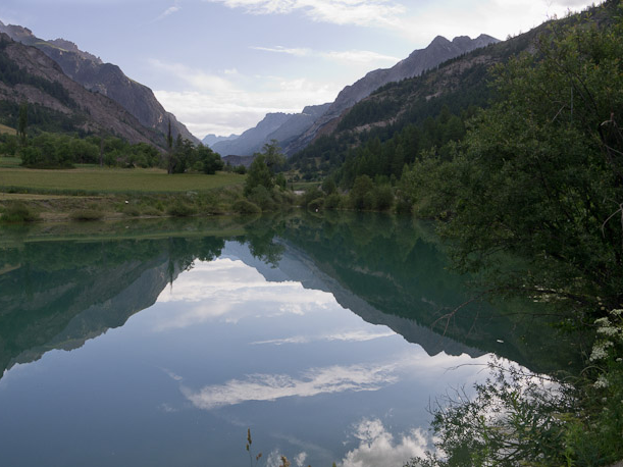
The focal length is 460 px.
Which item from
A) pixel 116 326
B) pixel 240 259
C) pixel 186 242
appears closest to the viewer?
pixel 116 326

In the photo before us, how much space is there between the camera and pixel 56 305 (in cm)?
1887

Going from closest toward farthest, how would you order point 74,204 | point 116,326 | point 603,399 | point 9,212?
1. point 603,399
2. point 116,326
3. point 9,212
4. point 74,204

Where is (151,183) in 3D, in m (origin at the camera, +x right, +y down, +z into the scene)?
(-27.74, -8.73, 78.66)

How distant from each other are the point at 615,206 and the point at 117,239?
38.1 m

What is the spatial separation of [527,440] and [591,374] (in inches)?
151

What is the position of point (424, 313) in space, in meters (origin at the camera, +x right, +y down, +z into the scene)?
(4.50, 3.19, 18.42)

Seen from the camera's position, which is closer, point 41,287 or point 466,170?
point 466,170

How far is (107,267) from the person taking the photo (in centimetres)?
2732

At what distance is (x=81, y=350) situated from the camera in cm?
1301

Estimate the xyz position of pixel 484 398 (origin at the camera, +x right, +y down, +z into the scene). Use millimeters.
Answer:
(3596, 3422, 9640)

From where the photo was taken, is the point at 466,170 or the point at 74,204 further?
the point at 74,204

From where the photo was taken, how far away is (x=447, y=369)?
38.8 ft

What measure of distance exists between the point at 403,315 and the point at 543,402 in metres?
9.31

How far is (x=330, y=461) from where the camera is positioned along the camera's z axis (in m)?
7.15

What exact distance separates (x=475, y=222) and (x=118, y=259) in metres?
24.8

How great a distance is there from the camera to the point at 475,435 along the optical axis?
779cm

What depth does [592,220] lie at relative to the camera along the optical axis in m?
11.3

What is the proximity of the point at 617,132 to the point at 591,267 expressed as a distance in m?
2.98

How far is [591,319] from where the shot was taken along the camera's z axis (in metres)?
11.5

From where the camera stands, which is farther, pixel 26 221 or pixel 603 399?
pixel 26 221

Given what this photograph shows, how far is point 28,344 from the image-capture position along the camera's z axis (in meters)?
13.7

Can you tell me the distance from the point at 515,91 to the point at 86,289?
20.2 metres
